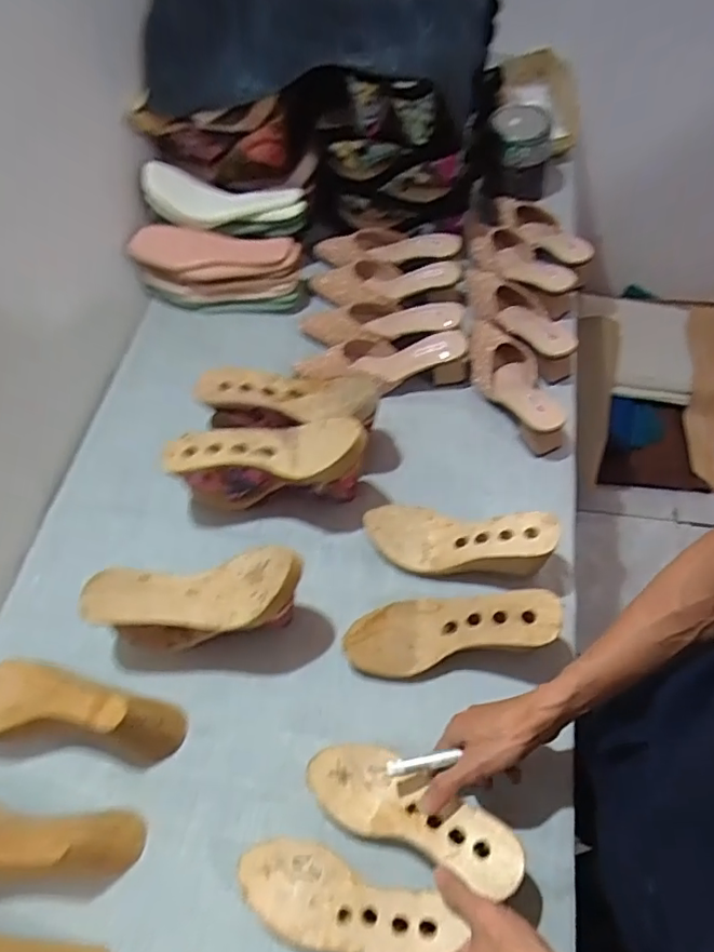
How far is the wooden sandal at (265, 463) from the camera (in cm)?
75.5
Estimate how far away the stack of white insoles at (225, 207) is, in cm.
95.3
